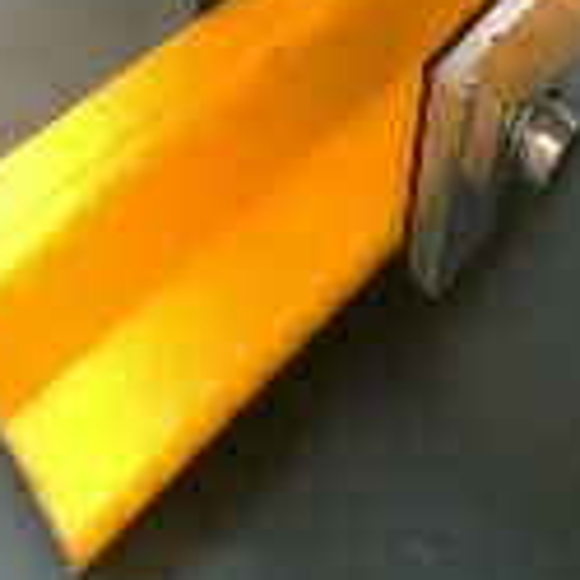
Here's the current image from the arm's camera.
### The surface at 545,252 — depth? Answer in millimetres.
roughly 167 millimetres

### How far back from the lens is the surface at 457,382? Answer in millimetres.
roughly 152 millimetres

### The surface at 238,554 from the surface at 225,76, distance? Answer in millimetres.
roughly 67 millimetres

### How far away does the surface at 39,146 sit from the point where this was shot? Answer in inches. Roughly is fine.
roughly 5 inches

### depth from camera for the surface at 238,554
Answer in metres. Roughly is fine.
roughly 0.14 metres

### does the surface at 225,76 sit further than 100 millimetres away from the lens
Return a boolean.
true

